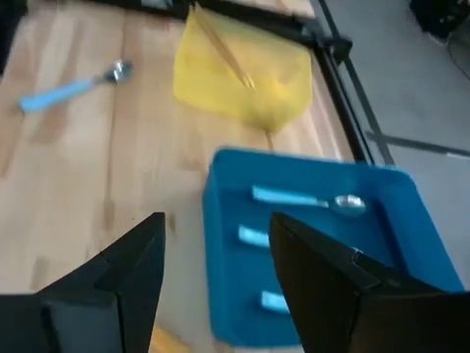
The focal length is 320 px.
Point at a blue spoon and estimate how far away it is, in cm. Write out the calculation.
Location: (71, 87)
Endpoints: (19, 108), (132, 66)
Apparent size = √((132 - 19)² + (108 - 66)²) = 121 px
True size ≈ 15.7 cm
Distance = focal length × true size / apparent size = 320 × 15.7 / 121 = 41.5 cm
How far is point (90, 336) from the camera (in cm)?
4.4
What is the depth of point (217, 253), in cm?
28.6
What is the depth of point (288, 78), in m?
0.51
